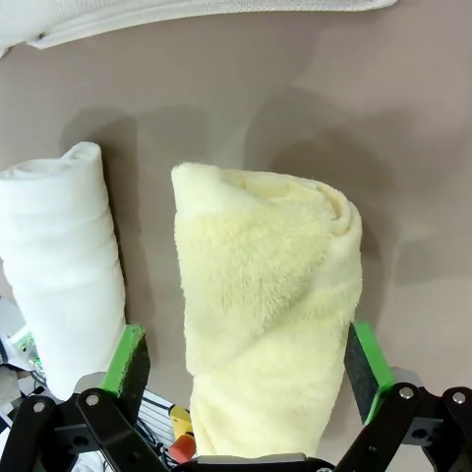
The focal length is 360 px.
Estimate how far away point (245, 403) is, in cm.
14.8
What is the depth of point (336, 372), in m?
0.150
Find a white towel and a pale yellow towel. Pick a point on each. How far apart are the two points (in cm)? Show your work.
White towel: pixel (61, 256), depth ~ 20.2 cm
Pale yellow towel: pixel (267, 296), depth ~ 12.2 cm
Gap across the image ~ 12.6 cm
Depth gap = 20.2 - 12.2 = 8.0 cm
Distance = sqrt(gap across the image**2 + depth gap**2) = sqrt(12.6**2 + 8.0**2) = 14.9 cm
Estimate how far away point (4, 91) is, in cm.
26.5
